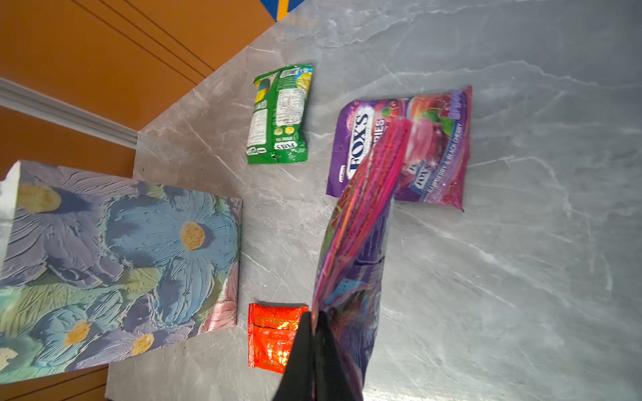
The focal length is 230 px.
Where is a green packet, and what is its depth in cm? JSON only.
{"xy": [275, 138], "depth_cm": 38.2}
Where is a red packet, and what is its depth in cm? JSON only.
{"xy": [273, 322], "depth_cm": 33.0}
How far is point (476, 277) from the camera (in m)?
0.230
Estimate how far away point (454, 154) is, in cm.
24.0
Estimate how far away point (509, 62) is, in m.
0.253
